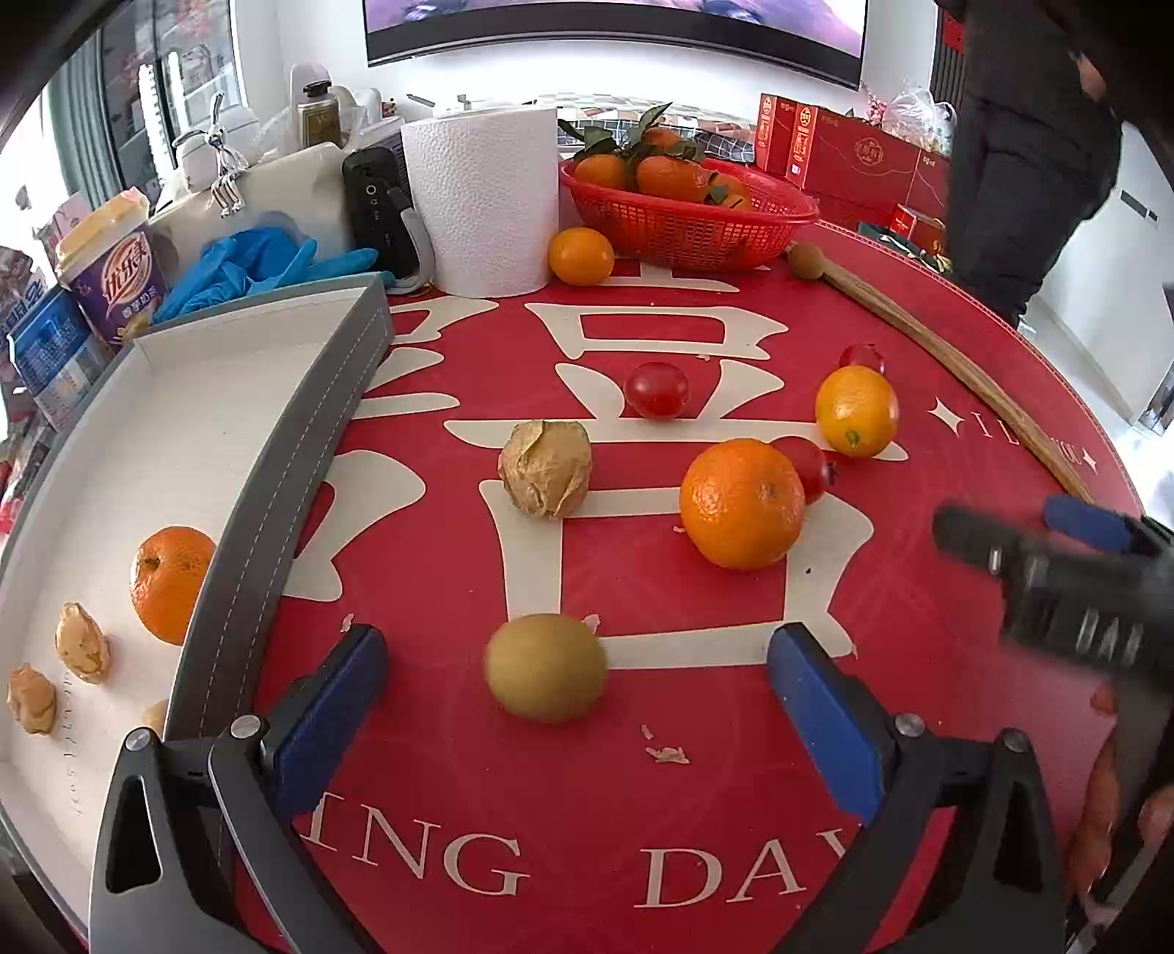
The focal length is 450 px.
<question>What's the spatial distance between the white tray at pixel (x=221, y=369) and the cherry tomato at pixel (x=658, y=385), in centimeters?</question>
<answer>roughly 22.9 cm</answer>
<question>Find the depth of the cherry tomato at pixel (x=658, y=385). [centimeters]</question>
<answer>roughly 14.7 cm</answer>
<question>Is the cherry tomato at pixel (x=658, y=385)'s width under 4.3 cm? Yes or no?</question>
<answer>yes</answer>
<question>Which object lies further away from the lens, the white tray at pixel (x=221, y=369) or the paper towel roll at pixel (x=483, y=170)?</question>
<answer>the white tray</answer>
